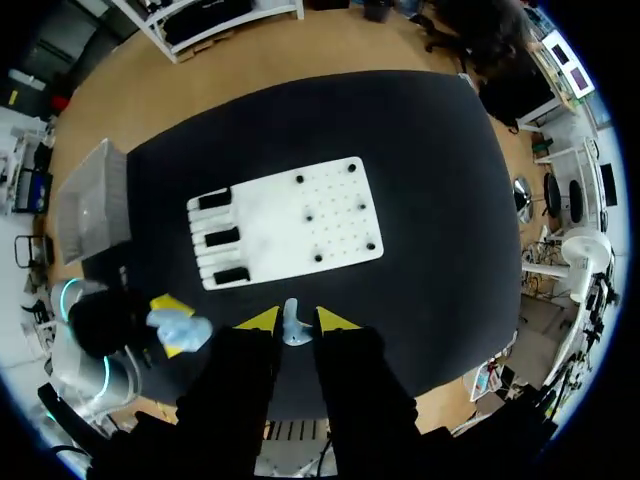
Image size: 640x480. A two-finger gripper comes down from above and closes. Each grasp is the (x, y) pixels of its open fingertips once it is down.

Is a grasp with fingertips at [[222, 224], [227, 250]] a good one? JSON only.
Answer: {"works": true}

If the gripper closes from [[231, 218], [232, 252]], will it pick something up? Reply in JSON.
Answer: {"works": true}

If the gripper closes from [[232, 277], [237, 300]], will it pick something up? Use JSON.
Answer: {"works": false, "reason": "finger_hits_object"}

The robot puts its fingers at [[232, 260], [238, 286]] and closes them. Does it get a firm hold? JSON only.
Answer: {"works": true}

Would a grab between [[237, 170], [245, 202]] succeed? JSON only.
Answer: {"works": false, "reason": "misses"}

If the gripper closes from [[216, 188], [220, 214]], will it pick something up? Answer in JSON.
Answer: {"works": true}

